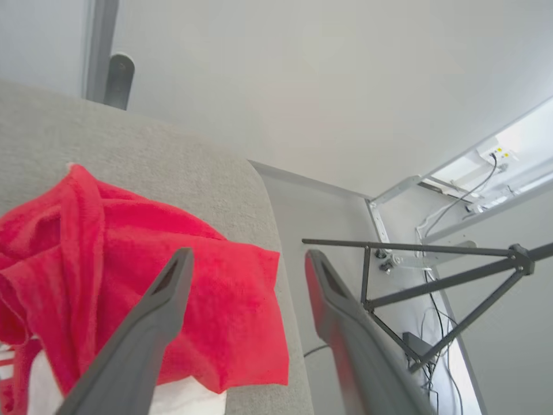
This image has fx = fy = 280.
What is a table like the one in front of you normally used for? It is normally used as a flat surface for putting things on and working at.
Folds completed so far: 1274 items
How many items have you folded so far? 1274 items
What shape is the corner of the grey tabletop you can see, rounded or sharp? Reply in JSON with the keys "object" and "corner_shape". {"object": "grey tabletop", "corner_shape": "rounded"}
How much farther than the garment at column 118, row 271 is point column 154, row 158 from the camera? 121 mm.
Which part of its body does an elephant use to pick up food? An elephant uses its trunk to pick up food.
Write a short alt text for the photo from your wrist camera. A gripper's two dark fingers reach over a grey table where a crumpled red cloth lies partly on top of white fabric.
